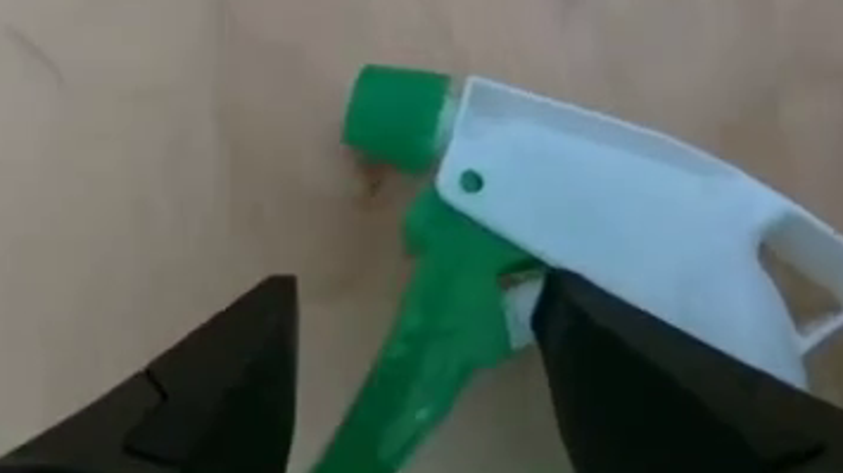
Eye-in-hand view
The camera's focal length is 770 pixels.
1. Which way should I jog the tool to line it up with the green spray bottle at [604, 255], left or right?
From what I can see, right.
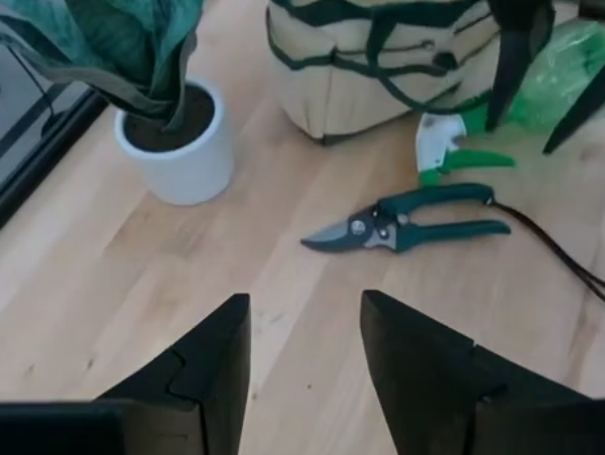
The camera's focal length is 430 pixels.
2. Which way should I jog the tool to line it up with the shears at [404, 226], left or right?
From what I can see, right.
